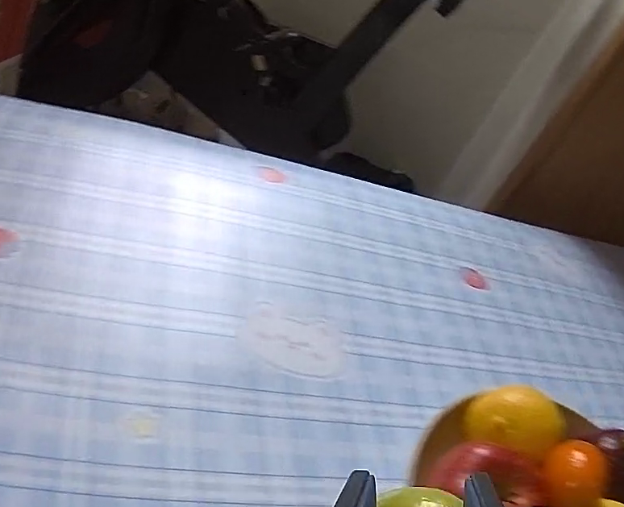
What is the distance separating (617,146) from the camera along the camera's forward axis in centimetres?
64.5

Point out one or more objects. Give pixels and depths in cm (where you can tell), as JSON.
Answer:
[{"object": "orange tangerine", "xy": [574, 476], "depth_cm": 24.8}, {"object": "table", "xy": [66, 323], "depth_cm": 28.5}, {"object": "wooden bowl", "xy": [433, 436], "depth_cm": 30.5}, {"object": "red apple", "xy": [481, 464]}, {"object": "exercise bike", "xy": [307, 84], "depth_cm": 104.1}, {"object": "yellow lemon", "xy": [513, 420], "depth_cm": 28.8}]

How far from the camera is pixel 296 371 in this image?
0.318 m

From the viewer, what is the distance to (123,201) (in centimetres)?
37.0

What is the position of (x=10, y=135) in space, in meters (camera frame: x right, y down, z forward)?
(-0.212, -0.088, 0.380)

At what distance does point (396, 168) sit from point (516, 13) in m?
0.458

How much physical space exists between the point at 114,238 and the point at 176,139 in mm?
130

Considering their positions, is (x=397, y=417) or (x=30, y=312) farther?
(x=397, y=417)

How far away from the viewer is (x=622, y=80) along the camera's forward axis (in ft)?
1.976

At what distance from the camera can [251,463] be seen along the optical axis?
26.4 centimetres

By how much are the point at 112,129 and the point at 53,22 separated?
0.826m

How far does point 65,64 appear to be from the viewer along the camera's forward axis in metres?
1.106

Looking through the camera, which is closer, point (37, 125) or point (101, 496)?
point (101, 496)

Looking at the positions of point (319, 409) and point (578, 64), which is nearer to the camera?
point (319, 409)

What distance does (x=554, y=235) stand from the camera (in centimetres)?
57.4

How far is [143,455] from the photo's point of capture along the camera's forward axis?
24.8cm

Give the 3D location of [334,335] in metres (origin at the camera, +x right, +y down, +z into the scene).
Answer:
(0.013, 0.048, 0.349)

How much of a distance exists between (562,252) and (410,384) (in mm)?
298
